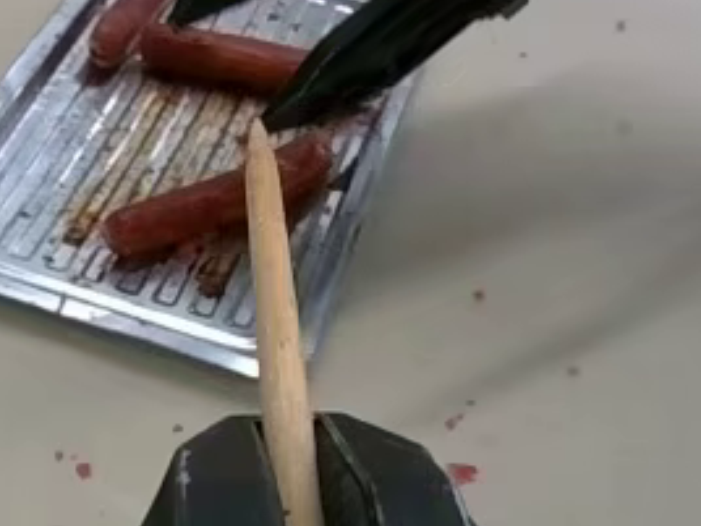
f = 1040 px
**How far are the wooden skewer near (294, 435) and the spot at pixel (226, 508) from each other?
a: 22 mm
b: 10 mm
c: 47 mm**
a

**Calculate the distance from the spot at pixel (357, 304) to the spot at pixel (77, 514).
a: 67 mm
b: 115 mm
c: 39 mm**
b

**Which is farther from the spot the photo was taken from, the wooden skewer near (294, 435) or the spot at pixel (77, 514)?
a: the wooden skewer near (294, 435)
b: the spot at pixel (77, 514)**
b

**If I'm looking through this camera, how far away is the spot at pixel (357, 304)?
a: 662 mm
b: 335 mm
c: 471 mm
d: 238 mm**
b

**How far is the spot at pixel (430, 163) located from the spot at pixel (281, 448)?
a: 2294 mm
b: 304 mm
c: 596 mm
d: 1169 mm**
b

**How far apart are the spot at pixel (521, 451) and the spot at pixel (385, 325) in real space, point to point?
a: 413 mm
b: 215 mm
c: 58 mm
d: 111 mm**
c

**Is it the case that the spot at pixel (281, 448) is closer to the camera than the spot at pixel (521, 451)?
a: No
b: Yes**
b

